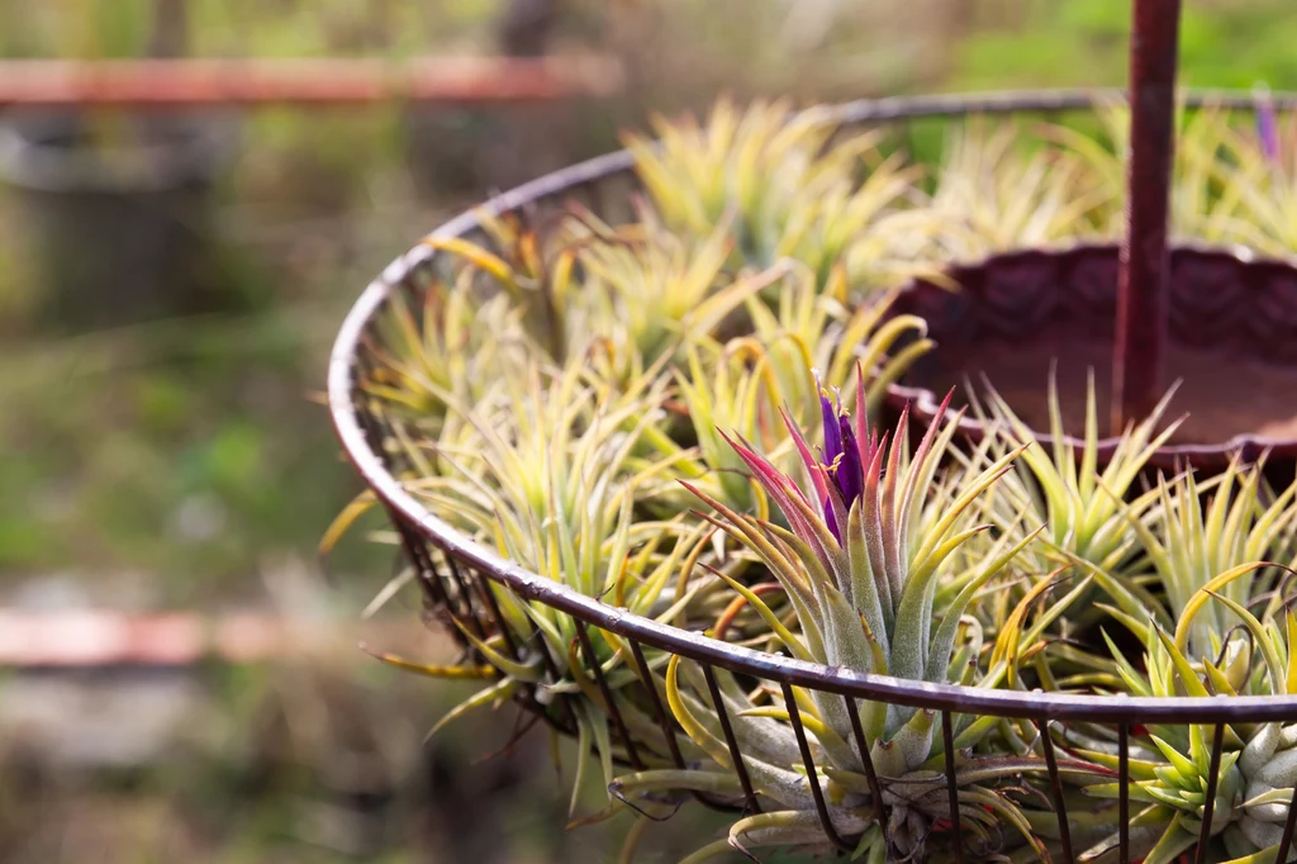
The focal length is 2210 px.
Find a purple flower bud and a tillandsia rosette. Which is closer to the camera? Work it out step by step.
Purple flower bud: pixel (850, 465), depth: about 49.1 cm
Tillandsia rosette: pixel (790, 191), depth: about 75.1 cm
Comparison: 49.1 < 75.1
Answer: purple flower bud
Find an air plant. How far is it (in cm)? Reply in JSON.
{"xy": [863, 627], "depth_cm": 49.0}
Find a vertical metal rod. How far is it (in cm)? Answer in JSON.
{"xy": [811, 769], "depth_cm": 47.2}
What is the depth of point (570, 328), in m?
0.693
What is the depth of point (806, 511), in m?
0.484
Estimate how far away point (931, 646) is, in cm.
50.4
